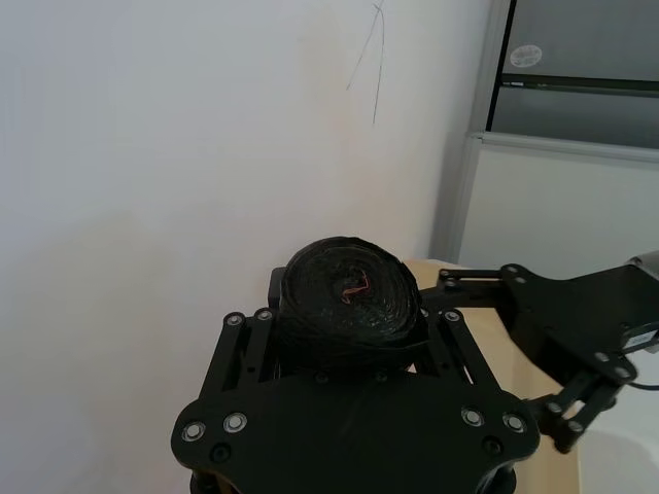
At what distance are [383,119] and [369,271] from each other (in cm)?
38.2

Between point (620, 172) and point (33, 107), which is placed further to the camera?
point (620, 172)

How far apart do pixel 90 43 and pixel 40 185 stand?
60 millimetres

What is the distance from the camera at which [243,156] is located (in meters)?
0.263

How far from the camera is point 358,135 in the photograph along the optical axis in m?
0.431

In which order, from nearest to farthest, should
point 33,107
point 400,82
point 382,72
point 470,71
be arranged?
point 33,107, point 382,72, point 400,82, point 470,71

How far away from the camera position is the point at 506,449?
0.337 feet

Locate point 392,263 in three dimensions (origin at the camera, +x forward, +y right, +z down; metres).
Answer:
(0.155, 0.024, 0.006)

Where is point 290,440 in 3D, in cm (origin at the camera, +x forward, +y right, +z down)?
(10.5, -1.0, 5.0)

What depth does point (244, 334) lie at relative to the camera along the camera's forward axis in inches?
5.89

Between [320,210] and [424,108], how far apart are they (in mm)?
370

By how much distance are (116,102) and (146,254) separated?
0.074 m

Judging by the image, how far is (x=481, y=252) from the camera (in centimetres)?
88.3

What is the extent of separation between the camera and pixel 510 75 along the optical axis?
1.114 meters

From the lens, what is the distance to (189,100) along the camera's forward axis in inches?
8.40

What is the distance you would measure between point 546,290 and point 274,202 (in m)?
0.192

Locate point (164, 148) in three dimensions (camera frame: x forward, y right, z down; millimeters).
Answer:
(204, -83, -51)

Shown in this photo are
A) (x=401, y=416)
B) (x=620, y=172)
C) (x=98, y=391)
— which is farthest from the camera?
(x=620, y=172)

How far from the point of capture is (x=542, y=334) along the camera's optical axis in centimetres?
20.5

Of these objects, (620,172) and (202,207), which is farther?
(620,172)

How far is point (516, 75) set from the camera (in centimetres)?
110.9

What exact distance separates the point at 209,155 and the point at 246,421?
16.7 cm

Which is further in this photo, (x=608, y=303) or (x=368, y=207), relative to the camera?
(x=368, y=207)
